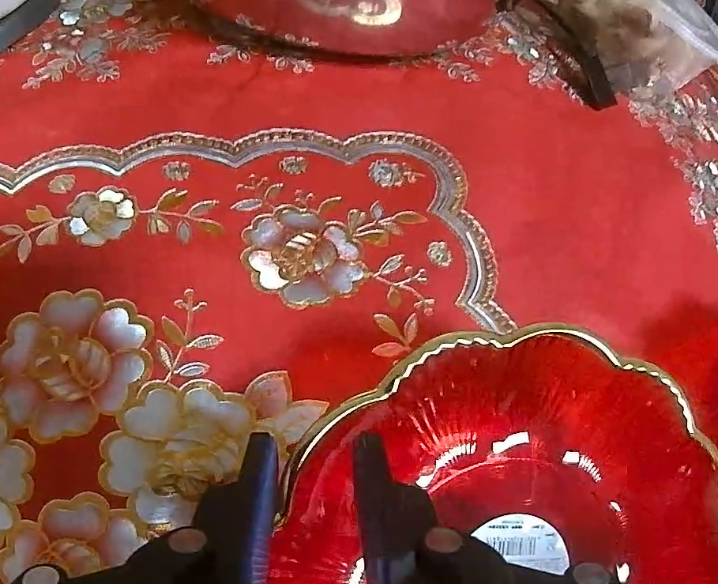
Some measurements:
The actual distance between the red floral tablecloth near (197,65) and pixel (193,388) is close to 170 mm.
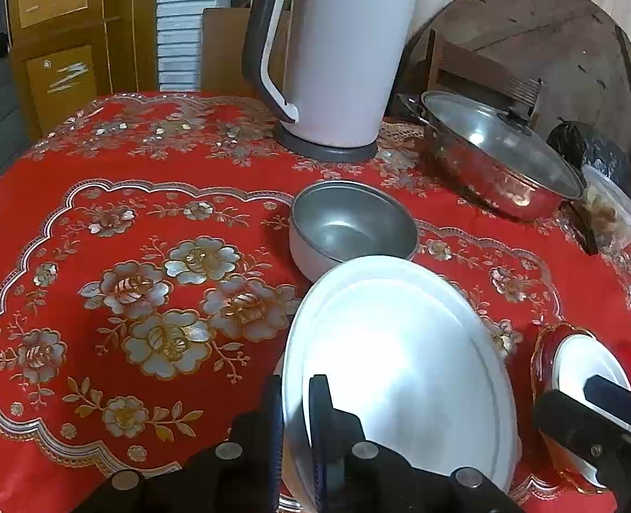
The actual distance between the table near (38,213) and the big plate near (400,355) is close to 375 mm.
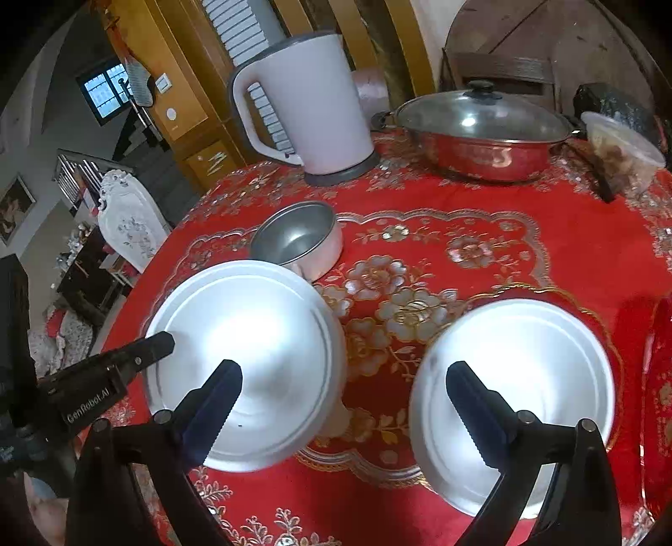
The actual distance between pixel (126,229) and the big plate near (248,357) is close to 1024 mm.
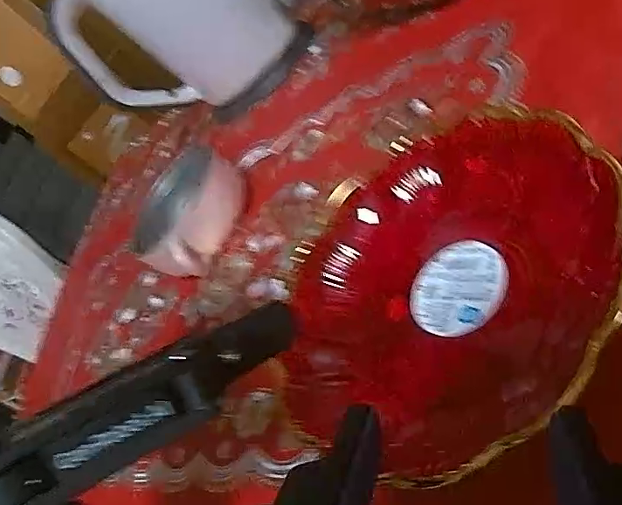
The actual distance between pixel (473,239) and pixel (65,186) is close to 3397 mm.
